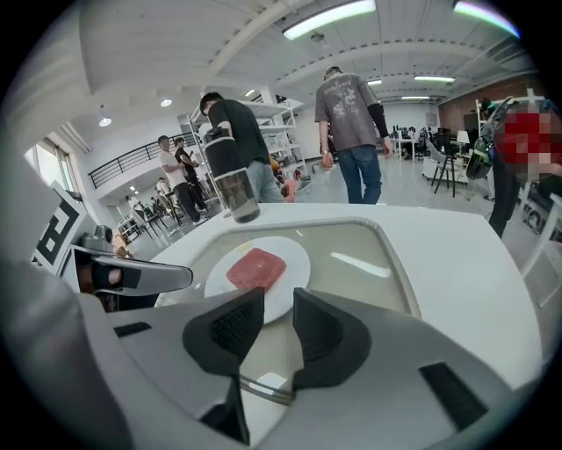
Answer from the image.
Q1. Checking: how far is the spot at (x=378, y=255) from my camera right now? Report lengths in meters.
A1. 0.150 metres

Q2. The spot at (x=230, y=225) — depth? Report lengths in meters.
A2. 0.391 metres

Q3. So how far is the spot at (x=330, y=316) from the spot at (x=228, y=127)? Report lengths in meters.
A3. 1.021 metres

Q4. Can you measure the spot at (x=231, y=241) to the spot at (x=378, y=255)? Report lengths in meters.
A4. 0.283 metres

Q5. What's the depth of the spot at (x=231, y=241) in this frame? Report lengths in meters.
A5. 0.294 metres

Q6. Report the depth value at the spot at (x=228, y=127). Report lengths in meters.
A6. 0.728 metres

